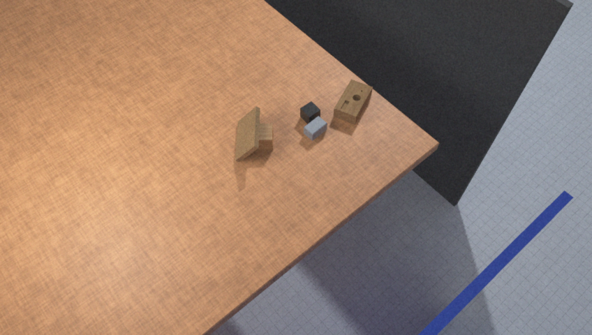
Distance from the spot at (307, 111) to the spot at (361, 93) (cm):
14.0cm
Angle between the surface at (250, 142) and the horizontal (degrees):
50 deg
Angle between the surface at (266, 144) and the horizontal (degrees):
90 deg
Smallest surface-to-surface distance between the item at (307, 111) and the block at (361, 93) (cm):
3.2cm
